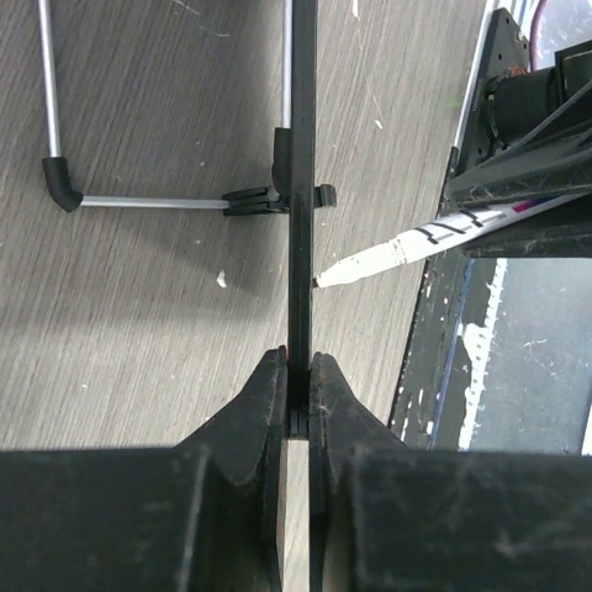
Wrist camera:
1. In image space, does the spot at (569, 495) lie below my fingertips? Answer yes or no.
yes
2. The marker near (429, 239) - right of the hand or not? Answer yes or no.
yes
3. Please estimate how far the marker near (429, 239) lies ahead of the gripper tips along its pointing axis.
39 mm
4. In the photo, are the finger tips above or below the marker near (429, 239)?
below
